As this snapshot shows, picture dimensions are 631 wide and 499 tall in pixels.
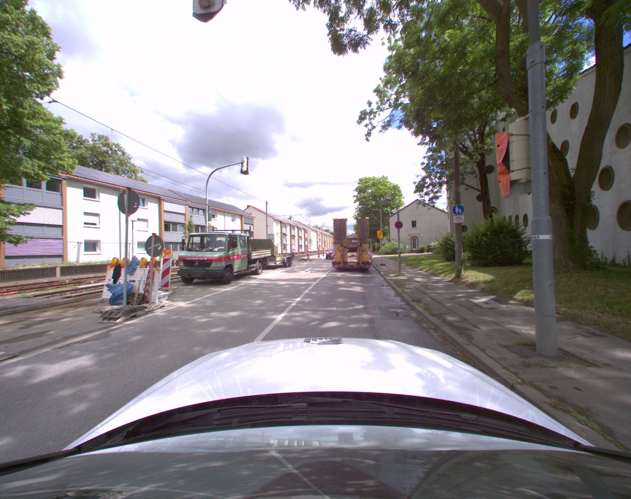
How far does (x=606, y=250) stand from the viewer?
8.75 meters

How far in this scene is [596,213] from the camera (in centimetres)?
917

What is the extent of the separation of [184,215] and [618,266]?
3777 cm

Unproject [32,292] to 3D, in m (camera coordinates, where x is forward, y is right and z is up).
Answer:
(9.85, -11.97, -1.83)

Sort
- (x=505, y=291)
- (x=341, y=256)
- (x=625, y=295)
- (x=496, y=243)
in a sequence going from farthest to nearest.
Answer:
(x=341, y=256) > (x=496, y=243) > (x=505, y=291) > (x=625, y=295)

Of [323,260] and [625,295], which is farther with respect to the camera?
[323,260]

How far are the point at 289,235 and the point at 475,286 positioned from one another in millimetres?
59815

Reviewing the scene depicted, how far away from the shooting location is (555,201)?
6.51 m

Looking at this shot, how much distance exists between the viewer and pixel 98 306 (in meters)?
6.54

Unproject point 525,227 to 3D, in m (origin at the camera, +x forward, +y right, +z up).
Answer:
(9.91, 8.64, 0.84)

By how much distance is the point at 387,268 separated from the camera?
51.4 feet

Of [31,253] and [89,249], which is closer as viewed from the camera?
[31,253]

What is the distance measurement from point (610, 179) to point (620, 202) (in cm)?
98

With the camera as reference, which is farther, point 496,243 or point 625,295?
point 496,243

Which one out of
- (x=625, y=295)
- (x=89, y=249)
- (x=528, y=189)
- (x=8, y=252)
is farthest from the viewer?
(x=89, y=249)

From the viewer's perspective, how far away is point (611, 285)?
15.9 ft

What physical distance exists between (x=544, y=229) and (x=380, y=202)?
5010cm

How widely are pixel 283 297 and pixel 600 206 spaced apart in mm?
12379

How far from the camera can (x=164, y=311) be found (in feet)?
19.4

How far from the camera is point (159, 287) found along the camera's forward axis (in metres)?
7.83

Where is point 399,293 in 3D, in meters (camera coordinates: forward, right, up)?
(7.66, 2.59, -1.47)

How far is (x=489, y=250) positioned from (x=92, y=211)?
32.4 m

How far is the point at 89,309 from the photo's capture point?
6184 millimetres
